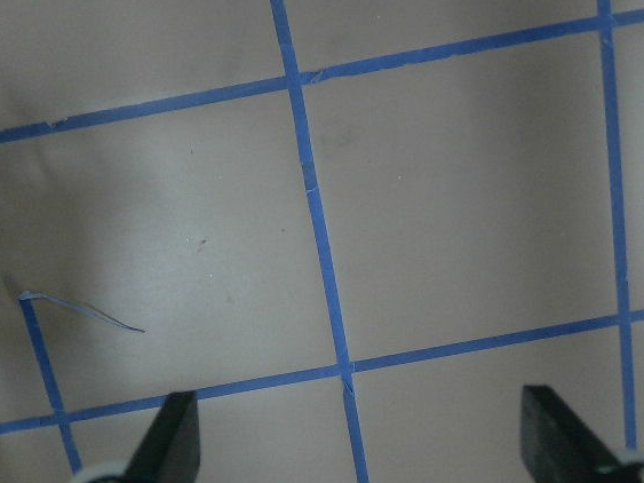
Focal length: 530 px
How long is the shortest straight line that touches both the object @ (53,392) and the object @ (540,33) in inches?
About 11.2 inches.

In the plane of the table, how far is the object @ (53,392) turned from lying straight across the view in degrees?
About 81 deg.

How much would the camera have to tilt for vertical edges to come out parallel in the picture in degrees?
About 75 deg.

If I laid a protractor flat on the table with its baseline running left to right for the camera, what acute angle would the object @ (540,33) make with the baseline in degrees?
About 10 deg.

